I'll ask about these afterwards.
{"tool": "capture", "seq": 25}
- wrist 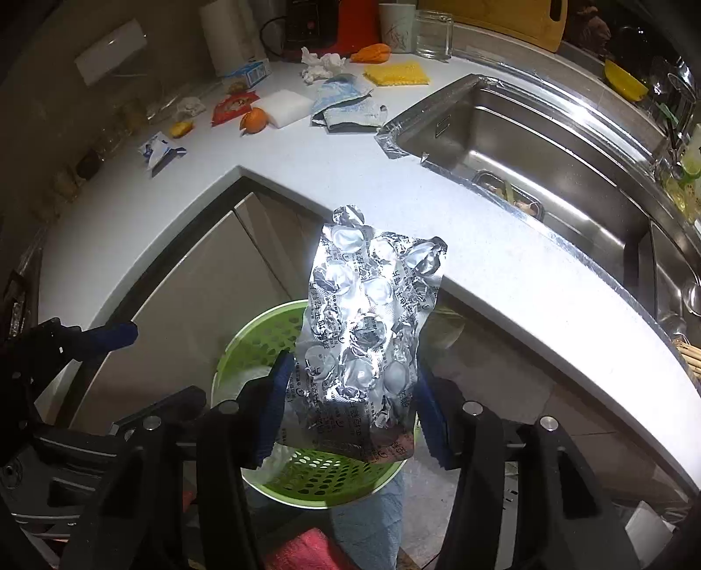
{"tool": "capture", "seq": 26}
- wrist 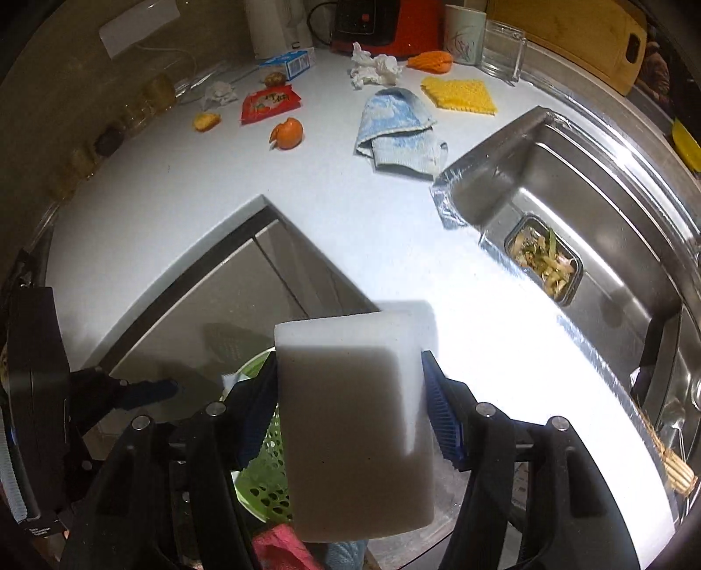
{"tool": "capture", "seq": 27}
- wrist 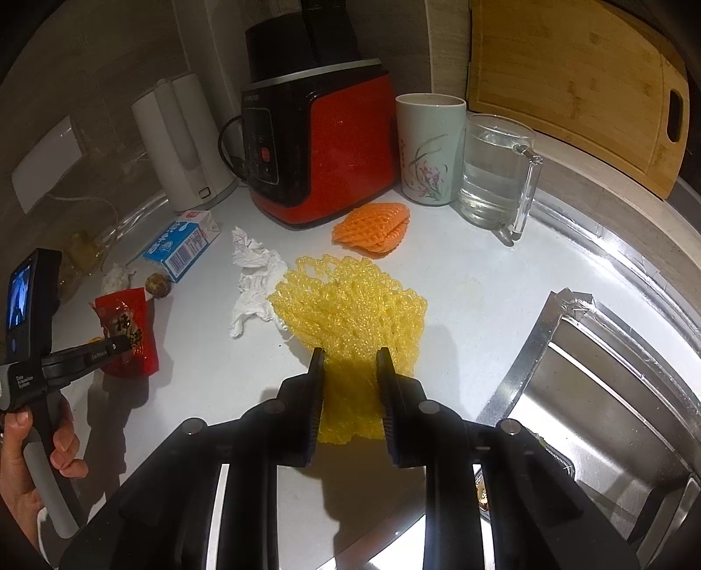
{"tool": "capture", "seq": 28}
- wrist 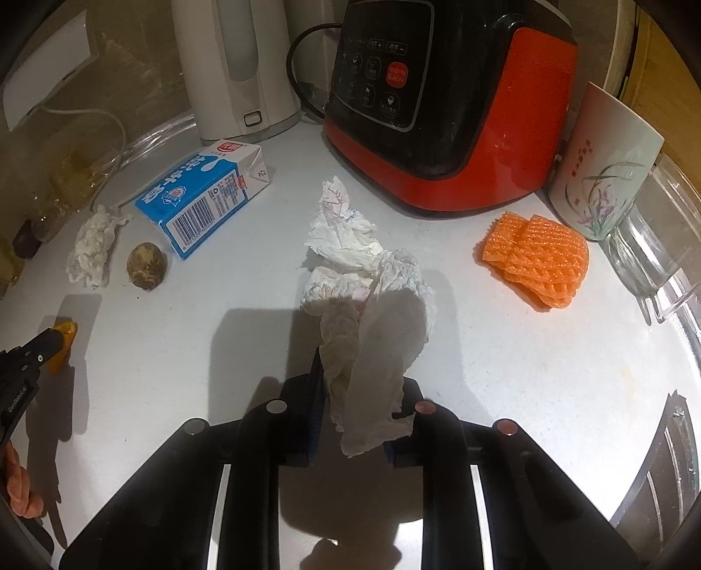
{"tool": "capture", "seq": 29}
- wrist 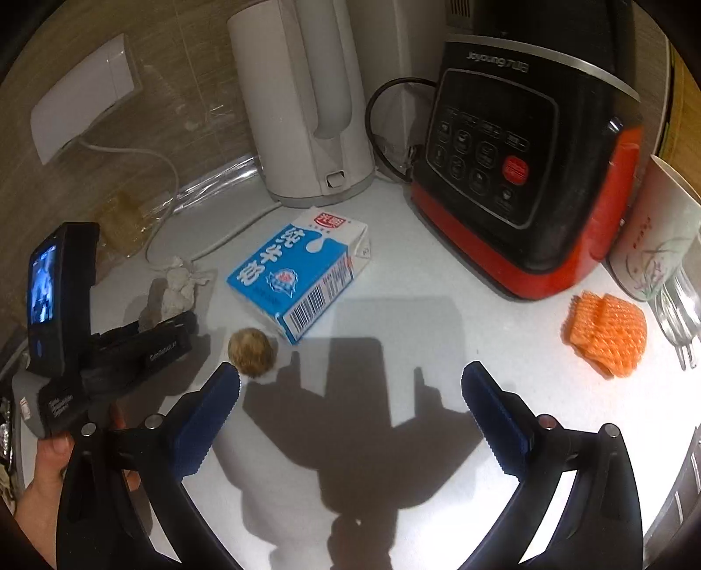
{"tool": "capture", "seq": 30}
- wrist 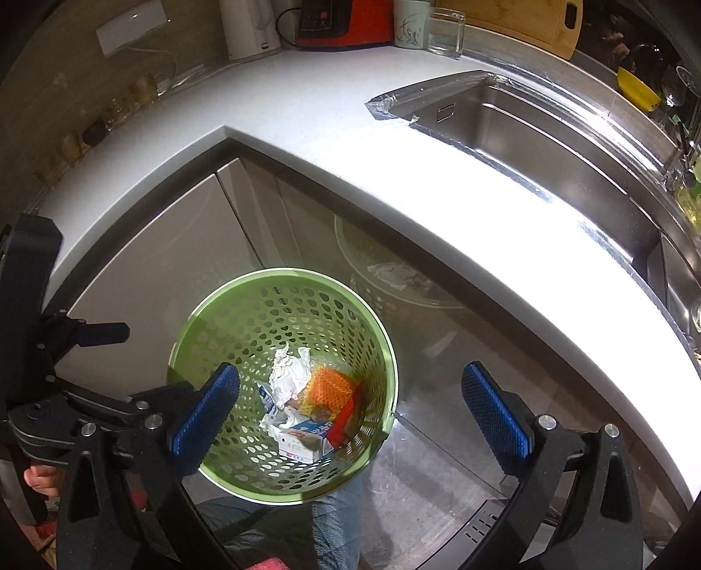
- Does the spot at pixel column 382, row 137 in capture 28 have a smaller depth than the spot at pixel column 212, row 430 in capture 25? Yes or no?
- no
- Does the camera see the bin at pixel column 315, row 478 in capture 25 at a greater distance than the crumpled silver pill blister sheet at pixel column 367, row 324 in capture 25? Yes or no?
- yes
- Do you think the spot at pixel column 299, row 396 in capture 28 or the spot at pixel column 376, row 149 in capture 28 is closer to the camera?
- the spot at pixel column 299, row 396 in capture 28
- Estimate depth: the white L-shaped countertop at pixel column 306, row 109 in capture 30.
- 9.1 inches
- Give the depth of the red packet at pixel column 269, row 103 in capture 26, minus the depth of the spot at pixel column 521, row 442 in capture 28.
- 10.3 inches
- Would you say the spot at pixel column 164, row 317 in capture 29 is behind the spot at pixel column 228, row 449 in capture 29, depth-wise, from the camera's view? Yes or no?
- yes
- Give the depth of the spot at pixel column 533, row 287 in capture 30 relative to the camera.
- 4.7 inches
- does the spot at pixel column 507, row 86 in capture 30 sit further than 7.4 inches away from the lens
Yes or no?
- yes
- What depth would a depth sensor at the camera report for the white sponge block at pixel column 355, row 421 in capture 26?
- 3.8 inches
